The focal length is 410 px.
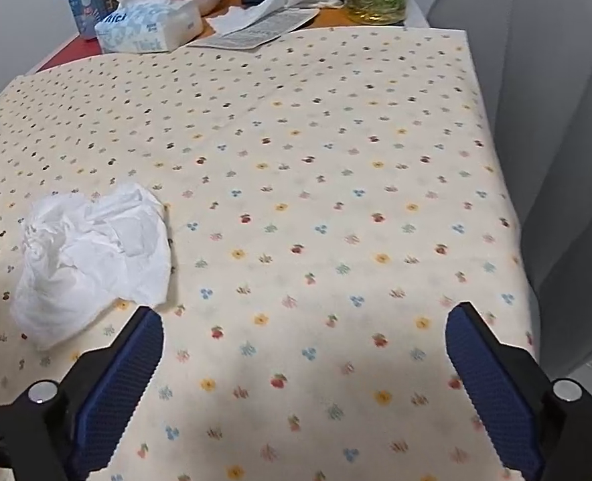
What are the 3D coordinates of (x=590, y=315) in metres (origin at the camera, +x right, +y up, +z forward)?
(0.335, -0.097, 0.379)

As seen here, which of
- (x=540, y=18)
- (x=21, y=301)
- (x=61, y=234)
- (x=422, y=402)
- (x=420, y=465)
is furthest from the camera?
(x=540, y=18)

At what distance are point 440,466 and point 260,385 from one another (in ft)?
0.325

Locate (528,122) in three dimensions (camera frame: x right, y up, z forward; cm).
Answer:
(31.6, 15.3, 47.7)

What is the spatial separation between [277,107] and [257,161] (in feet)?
0.251

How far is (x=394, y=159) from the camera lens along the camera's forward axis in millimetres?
304

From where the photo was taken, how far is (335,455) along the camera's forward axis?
0.176 m

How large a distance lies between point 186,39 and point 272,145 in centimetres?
29.5

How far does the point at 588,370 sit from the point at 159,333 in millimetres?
1094

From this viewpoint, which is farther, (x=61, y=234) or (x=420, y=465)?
(x=61, y=234)

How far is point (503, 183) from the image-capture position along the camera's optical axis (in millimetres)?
290

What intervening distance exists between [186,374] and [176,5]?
485 mm

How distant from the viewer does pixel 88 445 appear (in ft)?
0.218

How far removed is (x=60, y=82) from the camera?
0.501m

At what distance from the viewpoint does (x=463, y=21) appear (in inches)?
18.45

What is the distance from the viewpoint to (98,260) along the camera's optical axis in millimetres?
247

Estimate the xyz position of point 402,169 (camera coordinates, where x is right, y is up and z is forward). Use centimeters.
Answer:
(8.0, 5.2, 29.8)

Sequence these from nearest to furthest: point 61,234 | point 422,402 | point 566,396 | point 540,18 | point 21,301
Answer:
point 566,396 < point 422,402 < point 21,301 < point 61,234 < point 540,18

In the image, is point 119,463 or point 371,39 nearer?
point 119,463

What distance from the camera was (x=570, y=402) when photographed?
2.55 inches

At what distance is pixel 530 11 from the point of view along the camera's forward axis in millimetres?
414

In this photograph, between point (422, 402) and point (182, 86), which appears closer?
point (422, 402)

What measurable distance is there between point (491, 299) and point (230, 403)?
155 mm
